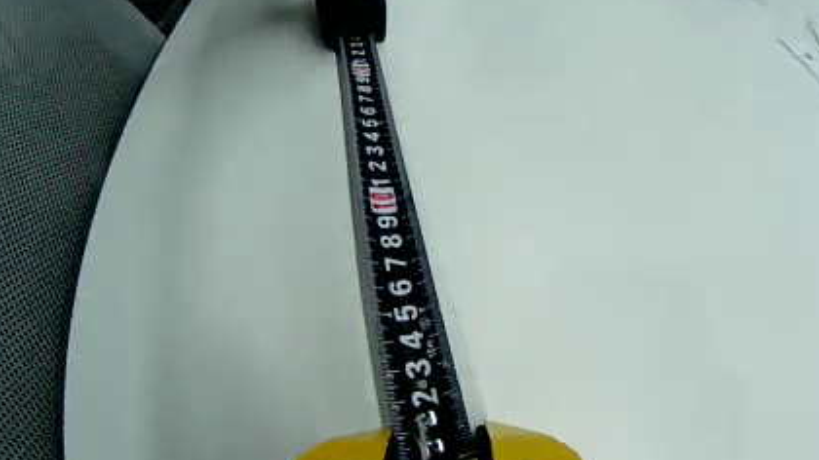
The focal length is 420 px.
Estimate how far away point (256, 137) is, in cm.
21.0
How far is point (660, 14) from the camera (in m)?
0.27
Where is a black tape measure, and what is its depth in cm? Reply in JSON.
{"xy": [424, 410], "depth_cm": 12.4}
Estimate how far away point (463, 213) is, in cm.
17.2
